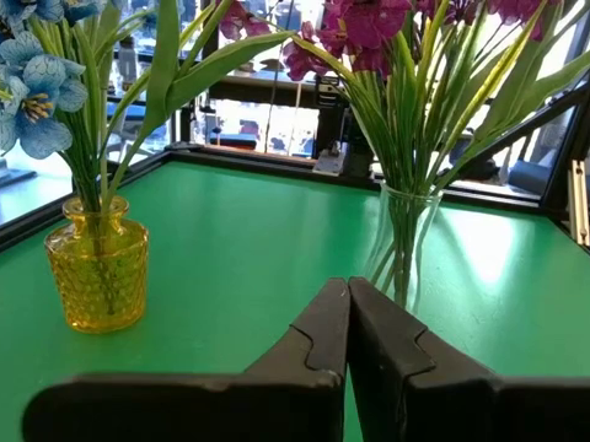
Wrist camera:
the camera and pixel 133,283 less than 50 centimetres apart?
yes

Please compute the straight-line distance between pixel 138,316 and the yellow vase near 101,263. A rough figure will do. Spell it out.
seven centimetres

Looking from the camera, how much further away is the yellow vase near 101,263 than pixel 521,96? A rough figure will do. Spell it out.
six centimetres

